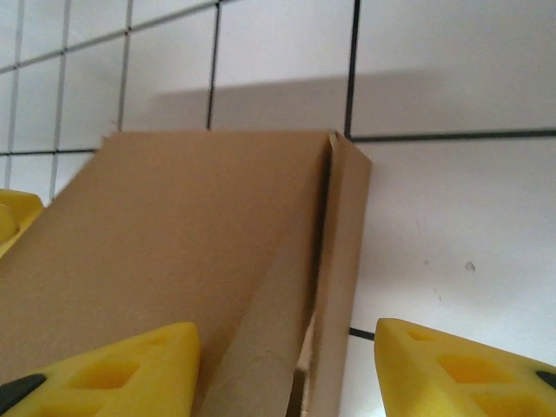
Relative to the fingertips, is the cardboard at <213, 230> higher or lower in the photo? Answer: The cardboard at <213, 230> is higher in the photo.
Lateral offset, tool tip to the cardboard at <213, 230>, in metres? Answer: For the cardboard at <213, 230>: 0.026 metres to the left.
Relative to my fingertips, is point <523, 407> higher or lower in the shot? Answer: In the shot, point <523, 407> appears lower than the fingertips.
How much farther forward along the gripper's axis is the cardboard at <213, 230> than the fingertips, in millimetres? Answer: 42 millimetres ahead.
